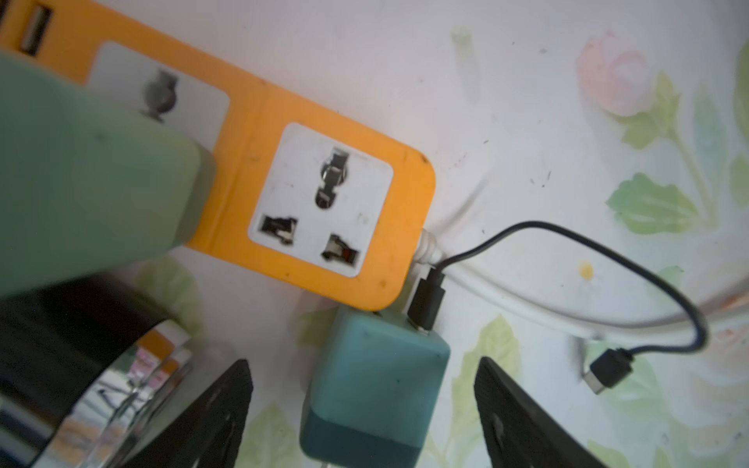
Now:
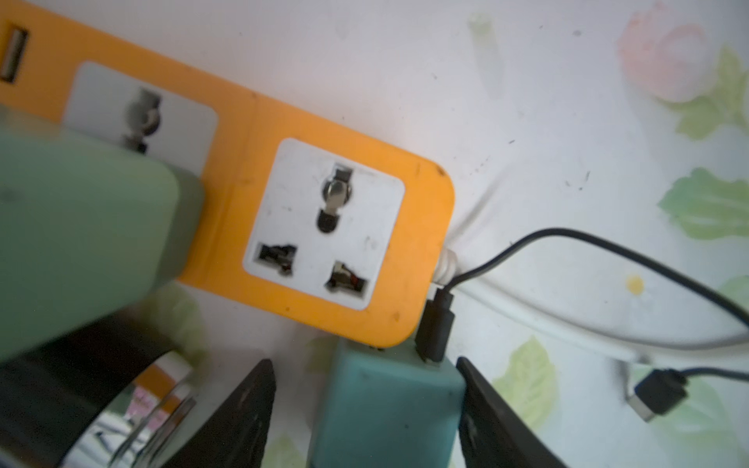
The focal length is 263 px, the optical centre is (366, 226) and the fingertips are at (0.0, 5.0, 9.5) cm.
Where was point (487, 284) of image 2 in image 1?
[464, 267]
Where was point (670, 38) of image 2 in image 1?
[618, 61]
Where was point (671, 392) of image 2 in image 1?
[620, 368]
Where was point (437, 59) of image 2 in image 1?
[423, 64]
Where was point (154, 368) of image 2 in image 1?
[155, 332]
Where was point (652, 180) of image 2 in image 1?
[602, 182]
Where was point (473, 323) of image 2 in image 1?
[449, 302]
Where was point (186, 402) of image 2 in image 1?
[184, 366]
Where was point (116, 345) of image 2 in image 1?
[117, 310]
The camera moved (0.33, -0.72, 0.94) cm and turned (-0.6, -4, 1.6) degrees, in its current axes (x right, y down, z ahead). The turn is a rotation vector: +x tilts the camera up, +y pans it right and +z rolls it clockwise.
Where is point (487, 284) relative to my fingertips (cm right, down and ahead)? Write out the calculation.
Same point in image 1: (464, 267)
Lens distortion: small
With the camera's turn undone = (464, 267) rotated by (0.6, 4, -1.6) degrees = (486, 262)
Parallax in y = 262 - 284 = -22 px
Pixels from centre = 262 - 226 = 36 px
Depth = (focal length * move down - pixels from centre * move ahead) / parallax = (263 * (-0.72) - 36 * 0.94) / (-22) = (-189.36 - 33.84) / (-22) = -223.2 / (-22) = 10.1 cm
Right of the camera = (x - centre x) * depth / focal length = (487 - 366) * 10.1 / 263 = 4.6 cm
Down from the camera = (y - centre y) * depth / focal length = (284 - 226) * 10.1 / 263 = 2.2 cm
Offset = (right, down, depth) - fingertips = (4.6, 2.2, 10.1) - (0.0, 5.0, 9.5) = (4.6, -2.8, 0.6) cm
Between the fingers? no
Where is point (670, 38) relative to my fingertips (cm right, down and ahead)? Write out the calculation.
Same point in image 1: (618, 61)
Lens distortion: small
With the camera's turn undone = (618, 61) rotated by (0.6, 4, -1.6) degrees = (653, 37)
Parallax in x = 653 - 670 = -17 px
Pixels from centre = 653 - 366 = 287 px
Depth = (focal length * move right - pixels from centre * move ahead) / parallax = (263 * 0.33 - 287 * 0.94) / (-17) = (86.79 - 269.78) / (-17) = -182.99 / (-17) = 10.8 cm
Right of the camera: about 12.6 cm
Down from the camera: about -7.3 cm
Offset = (right, down, depth) - fingertips = (12.6, -7.3, 10.8) - (0.0, 5.0, 9.5) = (12.6, -12.3, 1.3) cm
Between the fingers? no
